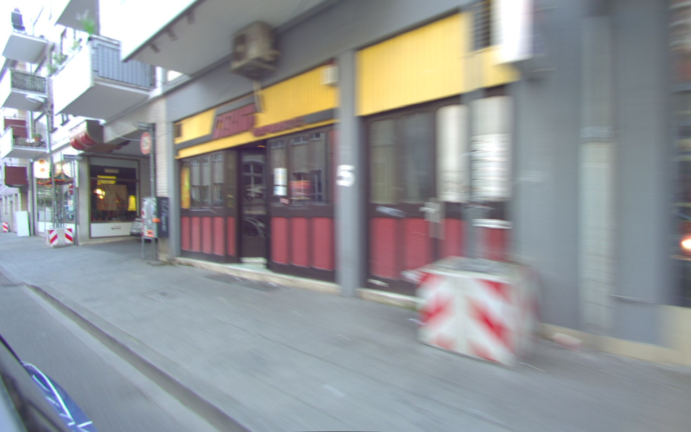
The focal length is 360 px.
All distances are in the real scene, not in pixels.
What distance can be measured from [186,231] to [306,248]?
441 centimetres

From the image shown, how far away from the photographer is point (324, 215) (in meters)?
5.79

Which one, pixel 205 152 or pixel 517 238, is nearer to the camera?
pixel 517 238

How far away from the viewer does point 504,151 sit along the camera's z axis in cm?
393

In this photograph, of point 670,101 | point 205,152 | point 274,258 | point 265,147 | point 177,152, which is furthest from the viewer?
point 177,152

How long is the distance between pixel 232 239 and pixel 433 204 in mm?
4906

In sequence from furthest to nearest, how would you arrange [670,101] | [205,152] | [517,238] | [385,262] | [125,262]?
[125,262]
[205,152]
[385,262]
[517,238]
[670,101]

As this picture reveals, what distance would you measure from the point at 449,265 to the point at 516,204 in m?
1.06

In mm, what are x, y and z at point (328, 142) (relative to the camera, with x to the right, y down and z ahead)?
(-181, -1097, 5638)

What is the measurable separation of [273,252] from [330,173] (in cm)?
251

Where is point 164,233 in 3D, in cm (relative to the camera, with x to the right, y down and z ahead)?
(-460, 48, 941)

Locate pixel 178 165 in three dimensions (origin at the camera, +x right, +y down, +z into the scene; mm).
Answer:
(-4205, -1256, 9352)

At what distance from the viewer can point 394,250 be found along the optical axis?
4963 millimetres

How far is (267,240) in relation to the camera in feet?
26.1

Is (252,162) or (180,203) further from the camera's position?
(180,203)

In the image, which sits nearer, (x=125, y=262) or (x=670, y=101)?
(x=670, y=101)

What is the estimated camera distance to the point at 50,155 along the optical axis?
1852 centimetres

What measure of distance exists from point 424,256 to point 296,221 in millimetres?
2495

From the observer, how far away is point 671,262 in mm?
2951

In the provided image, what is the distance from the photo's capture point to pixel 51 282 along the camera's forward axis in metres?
8.03

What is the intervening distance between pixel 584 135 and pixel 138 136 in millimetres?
11965

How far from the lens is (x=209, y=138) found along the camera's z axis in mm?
7923

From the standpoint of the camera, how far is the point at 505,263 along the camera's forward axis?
3707mm
